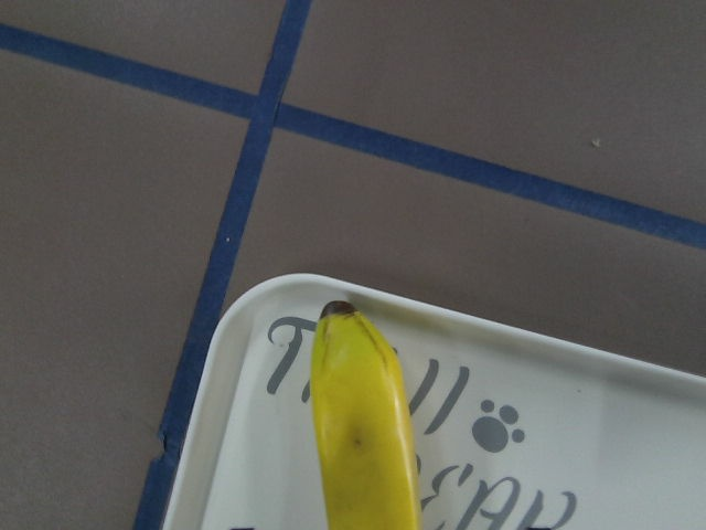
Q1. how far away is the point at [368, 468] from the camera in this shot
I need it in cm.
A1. approx. 16.1 cm

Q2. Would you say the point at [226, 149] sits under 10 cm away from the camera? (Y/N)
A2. N

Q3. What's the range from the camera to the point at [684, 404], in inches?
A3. approx. 7.6 in

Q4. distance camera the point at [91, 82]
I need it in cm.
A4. approx. 20.3 cm

